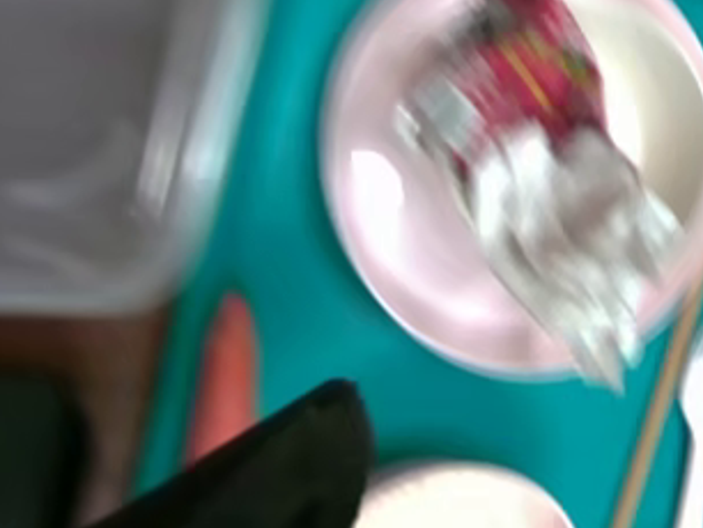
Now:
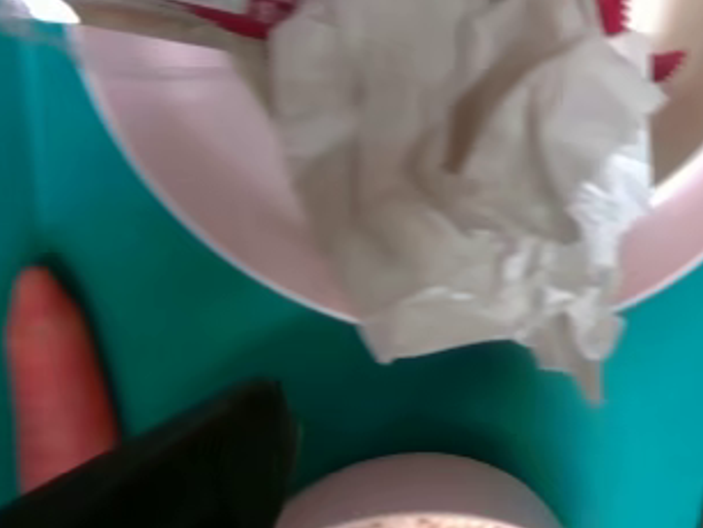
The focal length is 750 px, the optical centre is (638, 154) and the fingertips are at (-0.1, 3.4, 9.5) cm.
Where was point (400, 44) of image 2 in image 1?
[535, 183]
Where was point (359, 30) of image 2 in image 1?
[518, 174]
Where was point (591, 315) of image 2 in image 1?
[626, 330]
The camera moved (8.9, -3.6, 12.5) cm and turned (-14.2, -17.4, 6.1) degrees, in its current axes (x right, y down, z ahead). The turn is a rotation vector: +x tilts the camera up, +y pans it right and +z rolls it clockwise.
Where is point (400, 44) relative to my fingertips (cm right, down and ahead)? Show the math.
Same point in image 1: (535, 183)
Lens distortion: small
Corrected for the turn = (535, 183) rotated by (14.2, 17.4, -6.1) degrees = (759, -8)
Parallax in x = 759 - 400 = 359 px
Pixels from centre = 759 - 638 = 121 px
Depth = (focal length · move right - pixels from centre · move ahead) / parallax = (750 · 8.9 - 121 · 12.5) / 359 = (6675 - 1512.5) / 359 = 5162.5 / 359 = 14.4 cm
Right of the camera = (x - centre x) · depth / focal length = (400 - 638) · 14.4 / 750 = -4.6 cm
Down from the camera = (y - centre y) · depth / focal length = (44 - 154) · 14.4 / 750 = -2.1 cm
Offset = (right, down, depth) - fingertips = (-4.6, -2.1, 14.4) - (-0.1, 3.4, 9.5) = (-4.5, -5.5, 4.9) cm
Between the fingers? no
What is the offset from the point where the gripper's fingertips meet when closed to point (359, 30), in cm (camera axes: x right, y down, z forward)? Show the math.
Same point in image 1: (518, 174)
Lens distortion: small
Corrected for the turn = (518, 174) rotated by (14.2, 17.4, -6.1) degrees = (741, -15)
Parallax in x = 741 - 359 = 382 px
Pixels from centre = 741 - 638 = 103 px
Depth = (focal length · move right - pixels from centre · move ahead) / parallax = (750 · 8.9 - 103 · 12.5) / 382 = (6675 - 1287.5) / 382 = 5387.5 / 382 = 14.1 cm
Right of the camera = (x - centre x) · depth / focal length = (359 - 638) · 14.1 / 750 = -5.2 cm
Down from the camera = (y - centre y) · depth / focal length = (30 - 154) · 14.1 / 750 = -2.3 cm
Offset = (right, down, depth) - fingertips = (-5.2, -2.3, 14.1) - (-0.1, 3.4, 9.5) = (-5.1, -5.7, 4.6) cm
Between the fingers? no
